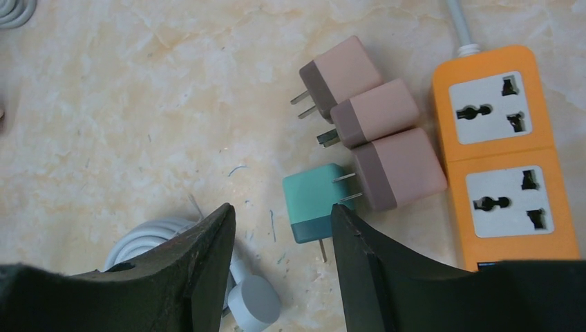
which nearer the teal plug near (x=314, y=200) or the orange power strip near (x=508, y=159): the orange power strip
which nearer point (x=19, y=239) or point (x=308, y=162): point (x=308, y=162)
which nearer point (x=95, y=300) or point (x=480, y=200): point (x=95, y=300)
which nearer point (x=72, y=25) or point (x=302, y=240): point (x=302, y=240)
